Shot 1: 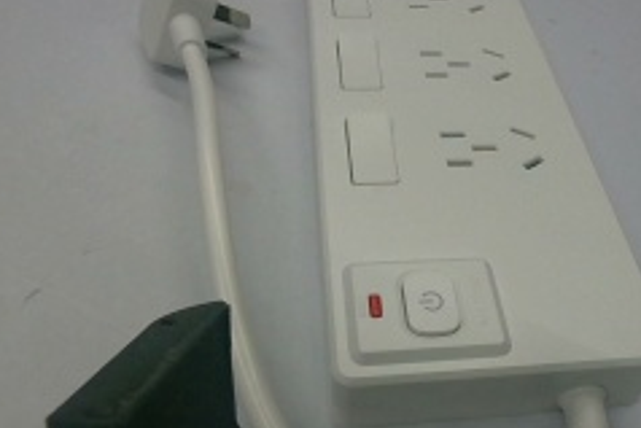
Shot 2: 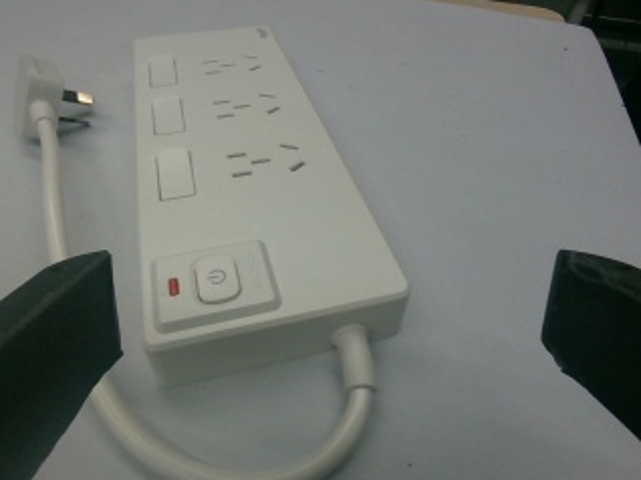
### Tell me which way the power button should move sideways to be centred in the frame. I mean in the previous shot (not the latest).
Left.

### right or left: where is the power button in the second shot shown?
Left.

